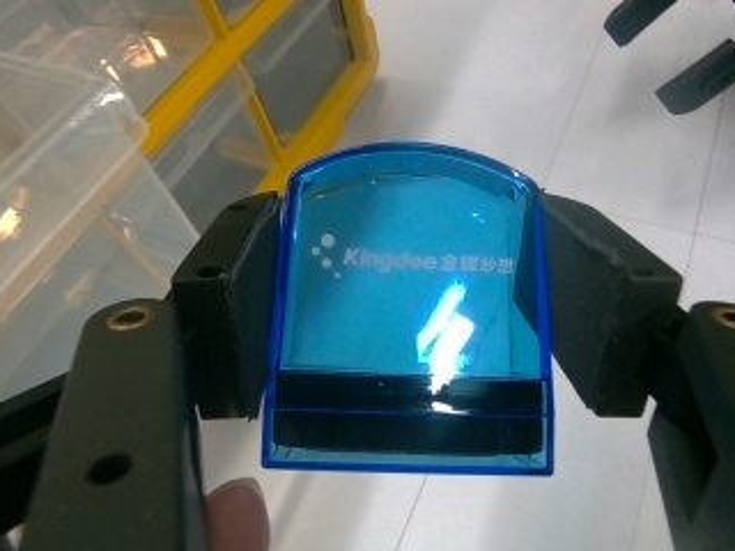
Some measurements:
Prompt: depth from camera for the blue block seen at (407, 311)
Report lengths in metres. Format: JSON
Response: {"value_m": 0.095}

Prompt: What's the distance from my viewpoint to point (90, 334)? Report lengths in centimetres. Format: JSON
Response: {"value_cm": 7.3}

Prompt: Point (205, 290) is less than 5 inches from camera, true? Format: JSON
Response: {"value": true}

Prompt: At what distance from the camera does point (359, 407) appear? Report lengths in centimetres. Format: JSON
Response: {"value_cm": 9.2}

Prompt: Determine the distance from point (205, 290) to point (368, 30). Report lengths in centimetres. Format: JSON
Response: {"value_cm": 36.2}

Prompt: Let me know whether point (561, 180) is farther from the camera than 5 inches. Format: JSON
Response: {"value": true}

